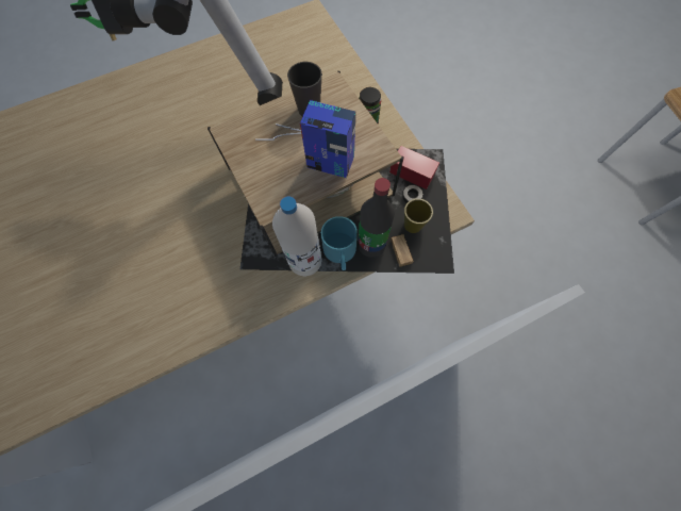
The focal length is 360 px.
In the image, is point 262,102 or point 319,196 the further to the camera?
point 262,102

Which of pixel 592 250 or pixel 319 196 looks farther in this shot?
pixel 592 250

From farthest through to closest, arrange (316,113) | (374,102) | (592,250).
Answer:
(592,250)
(374,102)
(316,113)

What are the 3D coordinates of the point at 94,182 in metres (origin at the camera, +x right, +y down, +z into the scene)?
(-0.718, -0.213, 1.061)

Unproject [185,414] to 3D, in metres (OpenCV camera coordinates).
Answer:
(-0.647, 0.665, 1.521)

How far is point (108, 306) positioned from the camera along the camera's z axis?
0.93 metres

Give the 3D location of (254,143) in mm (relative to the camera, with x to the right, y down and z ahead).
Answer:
(-209, -274, 888)

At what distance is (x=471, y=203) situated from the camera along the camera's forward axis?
1.85 meters

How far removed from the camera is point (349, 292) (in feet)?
5.57

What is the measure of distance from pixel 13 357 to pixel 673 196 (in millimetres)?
2731

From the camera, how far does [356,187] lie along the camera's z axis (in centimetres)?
103.0

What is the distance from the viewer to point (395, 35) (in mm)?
2275

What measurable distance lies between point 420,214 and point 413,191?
0.288 feet

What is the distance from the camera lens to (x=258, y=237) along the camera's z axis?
992 mm

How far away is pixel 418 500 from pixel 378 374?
0.48 m

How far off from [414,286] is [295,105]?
3.432 ft

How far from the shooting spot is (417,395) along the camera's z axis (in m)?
1.54

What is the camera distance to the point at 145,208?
3.377ft

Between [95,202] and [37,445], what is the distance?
0.90 m

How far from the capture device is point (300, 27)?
127.4 cm

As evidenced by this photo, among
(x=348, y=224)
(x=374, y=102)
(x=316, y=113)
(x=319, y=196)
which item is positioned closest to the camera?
(x=316, y=113)

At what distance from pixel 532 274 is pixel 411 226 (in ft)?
3.52
